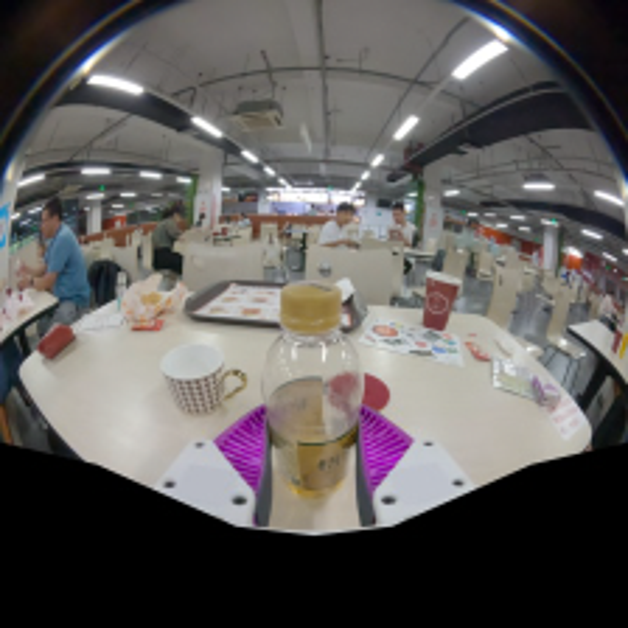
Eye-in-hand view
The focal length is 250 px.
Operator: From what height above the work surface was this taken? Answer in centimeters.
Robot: The camera is at 21.5 centimeters.
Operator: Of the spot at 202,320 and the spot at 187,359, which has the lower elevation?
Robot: The spot at 202,320 is lower.
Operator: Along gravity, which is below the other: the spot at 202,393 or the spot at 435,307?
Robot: The spot at 202,393 is lower.
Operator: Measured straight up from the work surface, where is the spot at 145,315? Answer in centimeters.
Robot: Its height is 1.6 centimeters.
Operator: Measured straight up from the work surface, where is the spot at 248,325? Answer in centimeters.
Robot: Its height is 0.0 centimeters.
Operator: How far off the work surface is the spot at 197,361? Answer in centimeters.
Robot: It's 3.9 centimeters up.
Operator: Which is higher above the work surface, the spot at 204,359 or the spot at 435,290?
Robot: The spot at 435,290 is higher.
